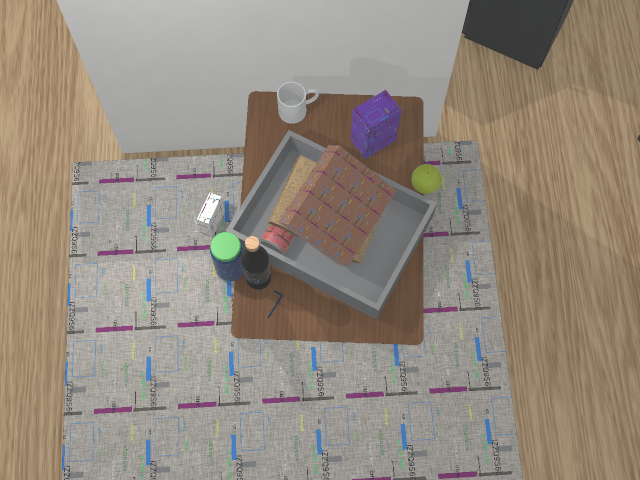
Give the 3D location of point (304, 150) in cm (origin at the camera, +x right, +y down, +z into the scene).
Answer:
(-3.8, -21.9, 234.6)

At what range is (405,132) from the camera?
7.876 ft

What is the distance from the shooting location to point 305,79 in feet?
9.07

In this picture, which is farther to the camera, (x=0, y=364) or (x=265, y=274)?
(x=0, y=364)

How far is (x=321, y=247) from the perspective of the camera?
7.019ft

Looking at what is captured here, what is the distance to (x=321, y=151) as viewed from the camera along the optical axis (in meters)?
2.30

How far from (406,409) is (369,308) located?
0.24 m

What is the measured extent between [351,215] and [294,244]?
0.645 feet

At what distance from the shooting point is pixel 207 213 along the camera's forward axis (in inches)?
87.50

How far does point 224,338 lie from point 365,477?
44.7 cm

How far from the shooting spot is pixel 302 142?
7.581 ft

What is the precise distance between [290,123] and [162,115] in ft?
2.13

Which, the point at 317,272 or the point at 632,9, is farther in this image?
the point at 632,9

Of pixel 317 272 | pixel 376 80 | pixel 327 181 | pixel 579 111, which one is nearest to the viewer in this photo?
pixel 327 181

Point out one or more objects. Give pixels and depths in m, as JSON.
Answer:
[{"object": "mug", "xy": [293, 101], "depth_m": 2.427}]

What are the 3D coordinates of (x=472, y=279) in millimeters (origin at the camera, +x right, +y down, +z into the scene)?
(360, 93, 2262)

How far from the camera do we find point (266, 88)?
2800mm

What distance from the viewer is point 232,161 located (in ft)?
7.78
